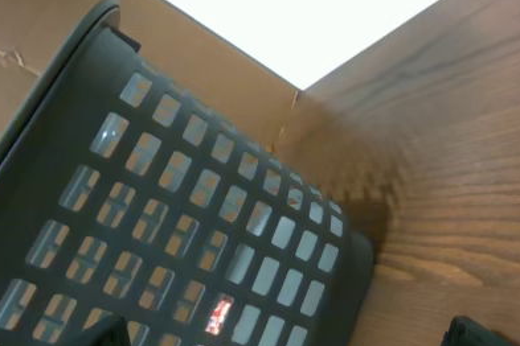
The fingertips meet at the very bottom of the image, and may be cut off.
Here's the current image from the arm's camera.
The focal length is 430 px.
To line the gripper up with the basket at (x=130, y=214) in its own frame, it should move 92 millimeters to the left and 56 millimeters down.
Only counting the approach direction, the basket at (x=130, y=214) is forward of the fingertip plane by 156 millimeters.
